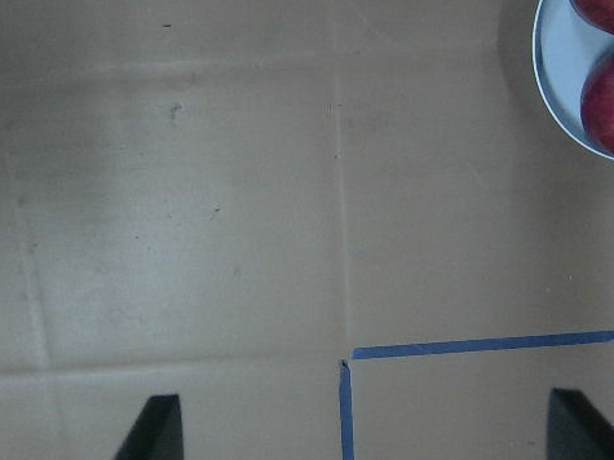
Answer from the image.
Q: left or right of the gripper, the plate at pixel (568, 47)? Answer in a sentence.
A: Horizontally, the plate is offset from the gripper to the right.
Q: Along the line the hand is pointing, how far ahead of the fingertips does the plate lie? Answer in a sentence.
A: Depth-wise, along the approach, the plate lies in front of the fingers by 29.0 centimetres.
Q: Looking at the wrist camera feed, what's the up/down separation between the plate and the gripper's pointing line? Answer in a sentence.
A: In the tool frame, the up-or-down offset from the tool line to the plate is 13.7 centimetres up.
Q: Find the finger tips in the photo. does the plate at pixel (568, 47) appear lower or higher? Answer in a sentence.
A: In the photo, the plate at pixel (568, 47) appears higher than the finger tips.
